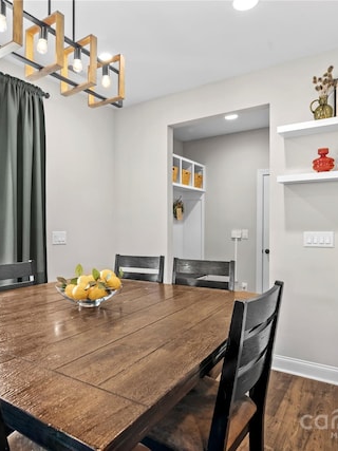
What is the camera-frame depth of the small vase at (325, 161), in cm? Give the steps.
Edge pixels: (323, 147), (323, 172)
Physical size across the view ≈ 19.3 cm
Apparent size = 172 - 147 = 25 px
Focal length ≈ 320 px
Distance = focal length * physical size / apparent size = 320 * 19.3 / 25 = 247.0 cm
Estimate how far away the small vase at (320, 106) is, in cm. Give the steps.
Edge pixels: (319, 96), (328, 118)
Physical size across the view ≈ 18.4 cm
Apparent size = sqrt((328 - 319)^2 + (118 - 96)^2) = 24 px
Distance = focal length * physical size / apparent size = 320 * 18.4 / 24 = 245.3 cm
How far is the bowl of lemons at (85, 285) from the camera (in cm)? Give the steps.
Edge pixels: (57, 277), (121, 288)
Physical size across the view ≈ 30.9 cm
Apparent size = sqrt((121 - 57)^2 + (288 - 277)^2) = 65 px
Distance = focal length * physical size / apparent size = 320 * 30.9 / 65 = 152.1 cm
